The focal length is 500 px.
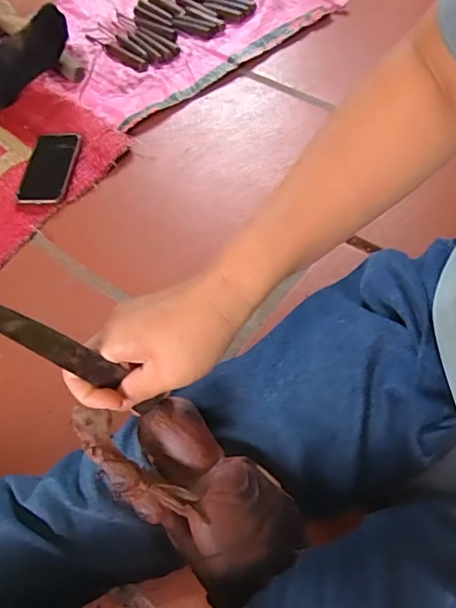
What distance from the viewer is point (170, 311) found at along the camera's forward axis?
0.308 meters

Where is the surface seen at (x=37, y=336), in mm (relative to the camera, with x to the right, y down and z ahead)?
(-103, 18, 271)

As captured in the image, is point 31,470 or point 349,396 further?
point 31,470

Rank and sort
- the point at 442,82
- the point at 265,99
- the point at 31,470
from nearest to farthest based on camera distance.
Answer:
1. the point at 442,82
2. the point at 31,470
3. the point at 265,99

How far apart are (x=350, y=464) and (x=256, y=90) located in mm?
725

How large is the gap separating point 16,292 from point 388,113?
541 mm

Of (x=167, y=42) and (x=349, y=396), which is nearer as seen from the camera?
(x=349, y=396)

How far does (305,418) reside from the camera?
1.293ft

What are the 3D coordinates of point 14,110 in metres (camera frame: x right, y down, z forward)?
(-0.376, -0.341, 0.877)

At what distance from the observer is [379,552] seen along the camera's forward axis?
31.2cm

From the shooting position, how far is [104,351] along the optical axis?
0.308m

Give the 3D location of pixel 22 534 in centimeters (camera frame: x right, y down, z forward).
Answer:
(-16.2, 18.2, 39.5)

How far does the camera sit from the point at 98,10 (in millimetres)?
1053

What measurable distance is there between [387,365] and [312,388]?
61 millimetres

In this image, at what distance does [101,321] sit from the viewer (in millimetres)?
663

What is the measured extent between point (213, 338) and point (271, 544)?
0.502 feet

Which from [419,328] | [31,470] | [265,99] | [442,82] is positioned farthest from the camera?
[265,99]

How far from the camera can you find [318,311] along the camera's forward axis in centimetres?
44.0

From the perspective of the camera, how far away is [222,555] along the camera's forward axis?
1.072 feet

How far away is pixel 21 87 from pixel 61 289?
44.7 cm

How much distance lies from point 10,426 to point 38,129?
521 millimetres

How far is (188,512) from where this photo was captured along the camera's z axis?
0.331 meters

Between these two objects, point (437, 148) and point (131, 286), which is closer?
point (437, 148)
